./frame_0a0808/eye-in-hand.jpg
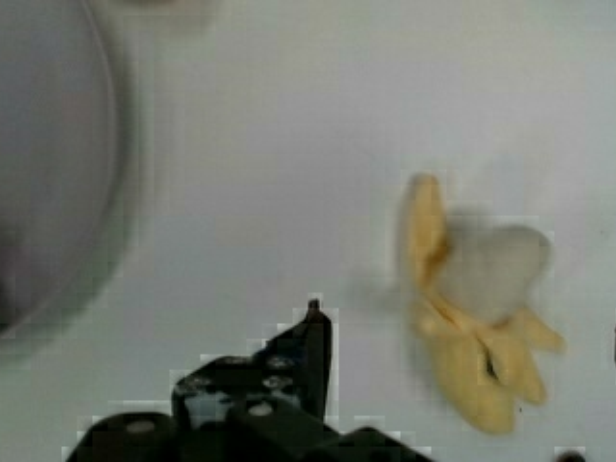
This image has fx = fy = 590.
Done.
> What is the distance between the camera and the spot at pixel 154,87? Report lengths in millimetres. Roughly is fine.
Roughly 324 millimeters.
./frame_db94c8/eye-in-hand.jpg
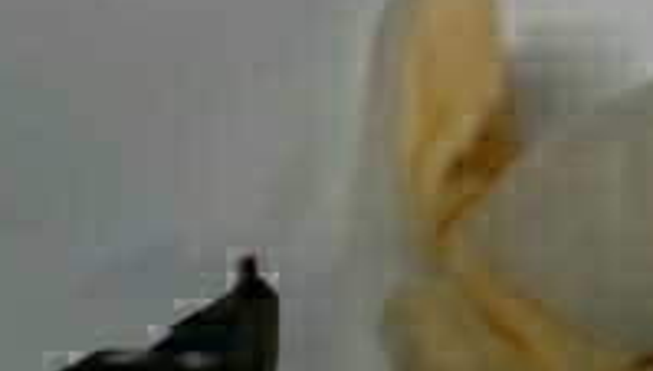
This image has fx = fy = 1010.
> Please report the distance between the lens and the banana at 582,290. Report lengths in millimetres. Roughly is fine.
Looks like 154 millimeters.
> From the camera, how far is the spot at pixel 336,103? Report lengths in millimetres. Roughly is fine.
181 millimeters or so.
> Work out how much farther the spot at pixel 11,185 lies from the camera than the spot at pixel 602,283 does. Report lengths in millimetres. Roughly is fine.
28 millimeters farther.
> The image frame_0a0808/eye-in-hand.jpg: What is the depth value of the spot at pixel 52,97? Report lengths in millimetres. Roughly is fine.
I'd estimate 312 millimeters.
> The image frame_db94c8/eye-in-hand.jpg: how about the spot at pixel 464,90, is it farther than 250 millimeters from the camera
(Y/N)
N
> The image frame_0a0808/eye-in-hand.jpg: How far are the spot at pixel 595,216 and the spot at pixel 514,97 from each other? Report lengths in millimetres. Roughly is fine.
I'd say 72 millimeters.
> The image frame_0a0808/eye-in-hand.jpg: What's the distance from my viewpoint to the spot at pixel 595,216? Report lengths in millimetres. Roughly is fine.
The camera is 279 millimeters from the spot at pixel 595,216.
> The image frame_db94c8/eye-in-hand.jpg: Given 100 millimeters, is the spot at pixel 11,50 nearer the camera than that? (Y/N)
N
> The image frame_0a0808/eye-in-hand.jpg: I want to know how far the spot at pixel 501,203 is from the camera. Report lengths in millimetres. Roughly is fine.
Around 291 millimeters.
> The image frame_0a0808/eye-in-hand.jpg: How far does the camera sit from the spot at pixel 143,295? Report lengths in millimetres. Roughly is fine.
It's roughly 319 millimeters from the lens.
